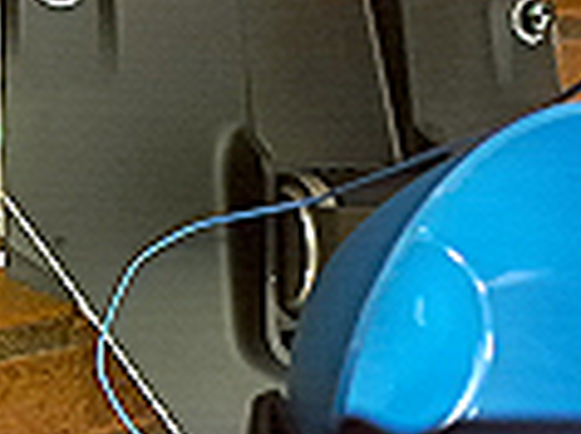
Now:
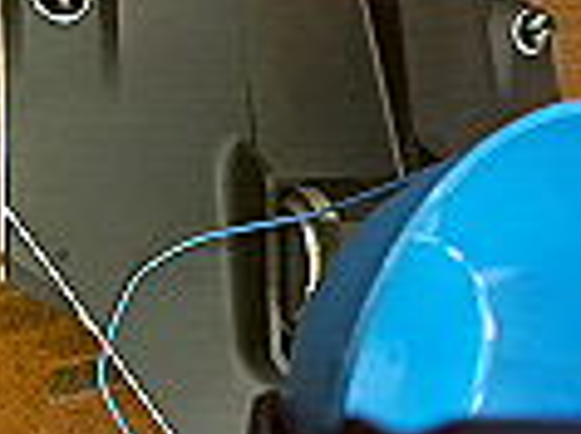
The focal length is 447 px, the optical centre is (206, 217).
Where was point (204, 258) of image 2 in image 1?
[204, 244]
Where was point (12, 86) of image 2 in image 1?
[7, 75]
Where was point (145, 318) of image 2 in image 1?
[144, 305]
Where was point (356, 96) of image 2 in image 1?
[356, 85]
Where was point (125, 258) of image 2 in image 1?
[124, 244]
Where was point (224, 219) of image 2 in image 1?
[223, 205]
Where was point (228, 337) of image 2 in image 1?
[228, 326]
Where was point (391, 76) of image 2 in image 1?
[391, 67]
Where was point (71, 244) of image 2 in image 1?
[70, 232]
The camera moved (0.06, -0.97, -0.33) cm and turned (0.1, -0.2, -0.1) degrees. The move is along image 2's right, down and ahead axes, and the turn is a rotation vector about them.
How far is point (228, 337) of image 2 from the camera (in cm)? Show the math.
In image 1: (228, 326)
Lens distortion: small
Without the rotation = (228, 326) rotated by (-0.1, 0.2, 0.1) degrees = (229, 327)
Shift in y = 327 − 337 = -10 px
Pixels from centre = 327 − 217 = 110 px
Depth = (focal length × move down − pixels from centre × move ahead) ÷ shift = (447 × (-0.97) − 110 × (-0.33)) ÷ (-10) = (-433.59 − (-36.3)) ÷ (-10) = -397.29 ÷ (-10) = 39.7 cm
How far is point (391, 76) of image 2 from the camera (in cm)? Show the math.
In image 1: (391, 67)
Lens distortion: small
Without the rotation = (391, 67) rotated by (-0.1, 0.2, 0.1) degrees = (393, 68)
Shift in y = 68 − 76 = -8 px, too small to triangulate
Estimated depth ≈ 51.4 cm
